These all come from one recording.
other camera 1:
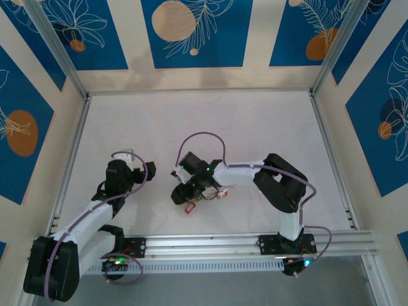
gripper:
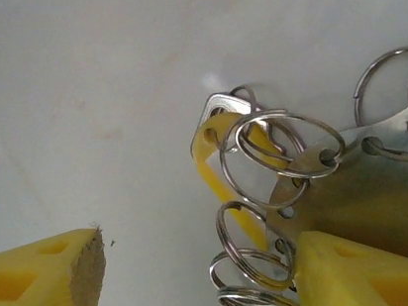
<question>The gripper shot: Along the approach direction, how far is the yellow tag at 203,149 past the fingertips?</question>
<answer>around 2.4cm</answer>
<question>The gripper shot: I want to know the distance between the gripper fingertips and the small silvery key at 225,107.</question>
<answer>around 3.6cm</answer>
